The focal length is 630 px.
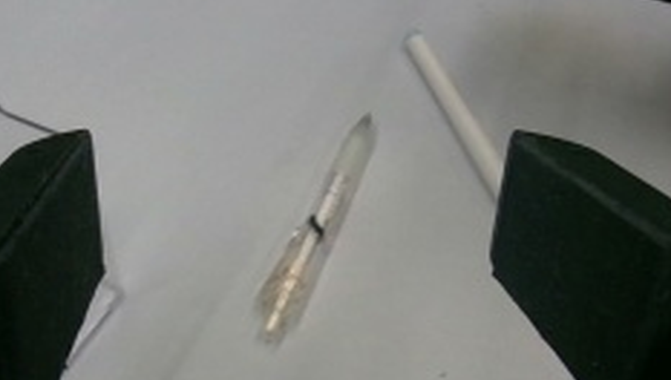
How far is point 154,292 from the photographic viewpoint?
269 millimetres

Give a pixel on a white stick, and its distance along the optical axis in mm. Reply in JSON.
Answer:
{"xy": [453, 113], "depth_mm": 355}

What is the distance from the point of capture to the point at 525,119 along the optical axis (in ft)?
1.204

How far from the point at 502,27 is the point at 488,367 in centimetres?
25.3

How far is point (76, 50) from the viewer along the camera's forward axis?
390 millimetres

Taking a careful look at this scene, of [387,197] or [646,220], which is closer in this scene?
[646,220]

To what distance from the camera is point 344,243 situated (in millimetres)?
297

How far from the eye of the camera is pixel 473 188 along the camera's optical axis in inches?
12.90

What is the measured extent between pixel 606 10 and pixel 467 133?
0.594ft

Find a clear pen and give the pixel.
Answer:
(318, 228)

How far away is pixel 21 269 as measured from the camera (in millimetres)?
71

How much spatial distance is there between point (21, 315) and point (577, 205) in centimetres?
7.5

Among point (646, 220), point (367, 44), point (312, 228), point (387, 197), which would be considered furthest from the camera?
point (367, 44)

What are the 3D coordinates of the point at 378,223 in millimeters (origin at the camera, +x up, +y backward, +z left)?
(-16, -307, -20)

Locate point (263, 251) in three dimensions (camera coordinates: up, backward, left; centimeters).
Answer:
(-2.9, -29.0, 3.4)

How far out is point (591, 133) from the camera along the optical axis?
363 millimetres

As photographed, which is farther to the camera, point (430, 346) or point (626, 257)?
point (430, 346)

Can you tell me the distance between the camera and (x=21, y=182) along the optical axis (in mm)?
80

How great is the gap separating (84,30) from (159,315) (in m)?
0.236
